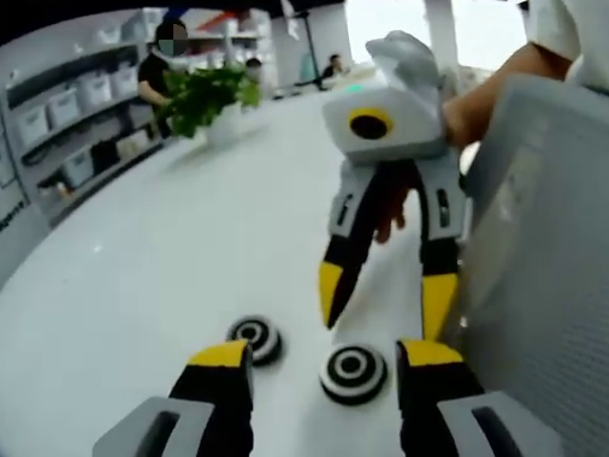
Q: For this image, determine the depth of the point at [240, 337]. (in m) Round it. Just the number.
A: 0.18
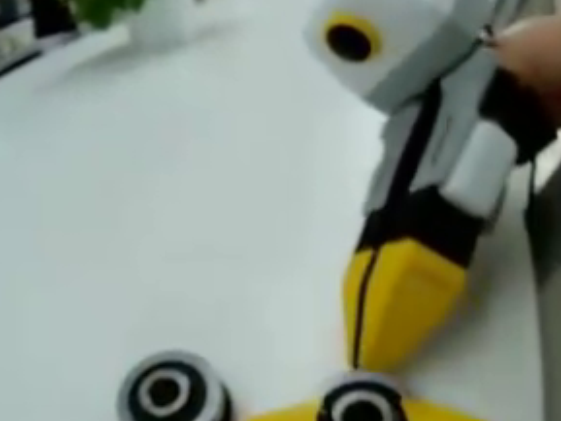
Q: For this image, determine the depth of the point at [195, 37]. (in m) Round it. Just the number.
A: 0.77
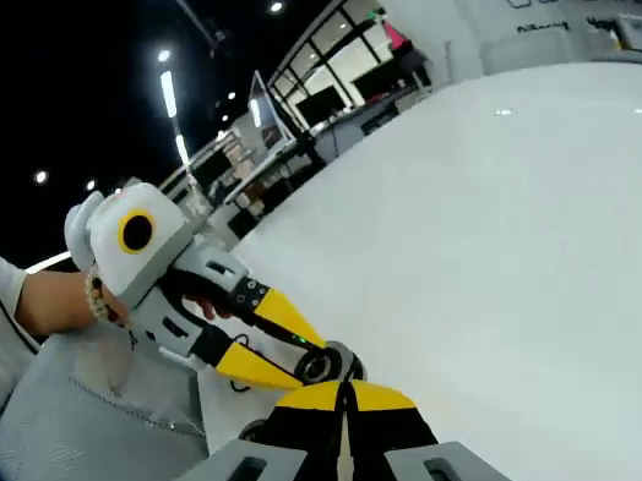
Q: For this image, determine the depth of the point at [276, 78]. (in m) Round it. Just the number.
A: 4.44
